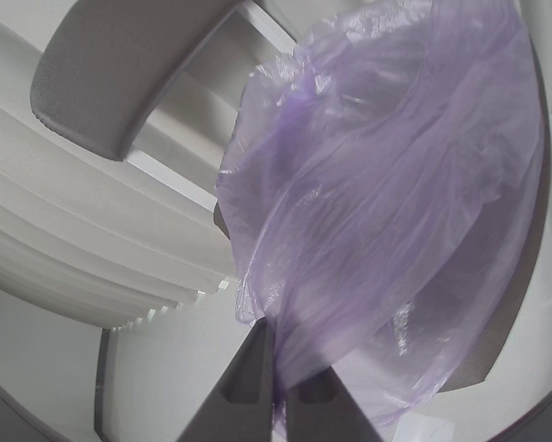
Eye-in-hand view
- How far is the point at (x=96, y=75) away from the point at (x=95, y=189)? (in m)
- Estimated: 0.338m.
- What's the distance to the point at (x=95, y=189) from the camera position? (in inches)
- 17.0in, roughly.
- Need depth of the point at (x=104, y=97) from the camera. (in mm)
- 210mm.
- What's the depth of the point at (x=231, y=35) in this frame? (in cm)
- Looks like 31.2cm.
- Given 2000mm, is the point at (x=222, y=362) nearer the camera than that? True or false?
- True
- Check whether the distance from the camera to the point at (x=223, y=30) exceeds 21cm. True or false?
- True
